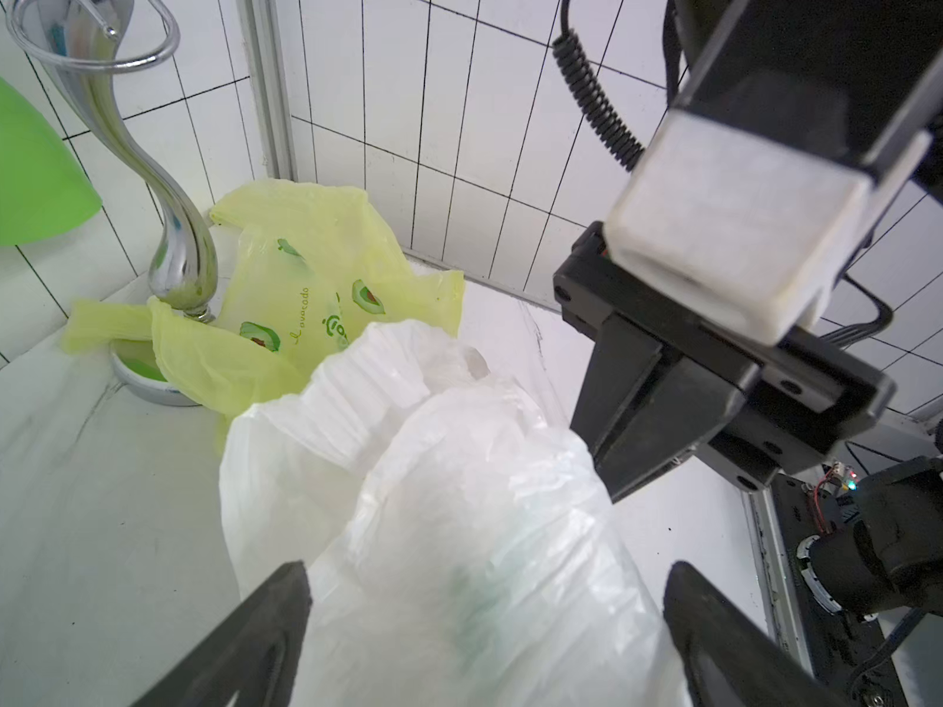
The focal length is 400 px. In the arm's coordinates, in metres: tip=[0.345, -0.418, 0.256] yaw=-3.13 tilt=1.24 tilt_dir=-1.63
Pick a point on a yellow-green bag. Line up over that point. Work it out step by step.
Yellow-green bag: pixel (320, 276)
Where the gripper would land: (470, 590)
Gap right in the image ~ -0.115 m
Gap up in the image ~ 0.259 m
Image right, in the arm's axes = (cos(yaw), sin(yaw)) = (cos(-3.13), sin(-3.13)) = (-1.000, -0.012)
Image up, in the arm's axes = (-sin(yaw), cos(yaw)) = (0.012, -1.000)
Move = gap right * image right + gap up * image up = -0.115 * (-1.000, -0.012) + 0.259 * (0.012, -1.000) = (0.118, -0.258) m
Target = tip + move = (0.345, -0.418) + (0.118, -0.258) = (0.463, -0.676) m
Length of the move = sqrt(0.118**2 + (-0.258)**2) = 0.284 m
Lined up before moving (within 0.02 m)? 0.284 >= 0.02, so no
